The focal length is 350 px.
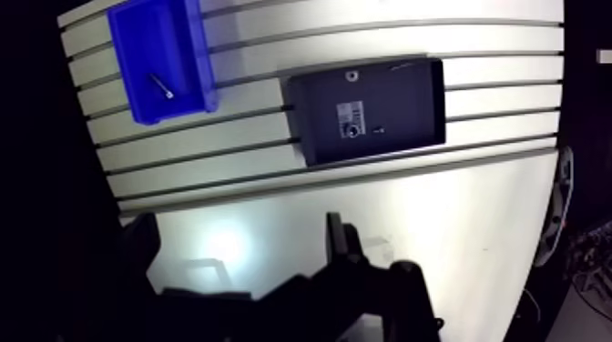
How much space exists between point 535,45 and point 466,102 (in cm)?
16.2

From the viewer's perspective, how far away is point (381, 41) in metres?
0.441

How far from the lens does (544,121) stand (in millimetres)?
498

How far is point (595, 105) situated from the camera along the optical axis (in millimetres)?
1417

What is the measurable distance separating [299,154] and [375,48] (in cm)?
18.9

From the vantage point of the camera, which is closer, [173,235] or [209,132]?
[209,132]

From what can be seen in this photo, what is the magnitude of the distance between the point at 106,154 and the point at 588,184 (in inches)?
94.95

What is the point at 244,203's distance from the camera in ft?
1.757

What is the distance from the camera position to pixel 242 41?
439mm

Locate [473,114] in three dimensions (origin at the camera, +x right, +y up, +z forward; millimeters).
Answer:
(268, 104, 494)

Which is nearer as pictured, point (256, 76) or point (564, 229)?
point (256, 76)

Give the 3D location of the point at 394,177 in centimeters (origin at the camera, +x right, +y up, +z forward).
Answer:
(14.3, 0.4, 53.0)

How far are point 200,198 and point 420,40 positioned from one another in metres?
0.410

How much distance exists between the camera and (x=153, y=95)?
1.457 feet

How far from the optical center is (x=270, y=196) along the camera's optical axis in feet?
1.750

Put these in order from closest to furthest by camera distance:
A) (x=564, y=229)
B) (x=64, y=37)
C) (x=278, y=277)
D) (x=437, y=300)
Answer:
1. (x=64, y=37)
2. (x=278, y=277)
3. (x=437, y=300)
4. (x=564, y=229)

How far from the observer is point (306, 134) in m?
0.469

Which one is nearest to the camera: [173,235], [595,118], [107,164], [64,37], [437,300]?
[64,37]

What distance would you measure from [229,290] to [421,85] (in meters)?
0.485

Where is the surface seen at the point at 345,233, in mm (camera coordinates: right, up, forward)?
(19, -23, 149)

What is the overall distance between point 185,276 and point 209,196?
0.580 ft

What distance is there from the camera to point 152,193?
1.785ft

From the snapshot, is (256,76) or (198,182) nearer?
(256,76)
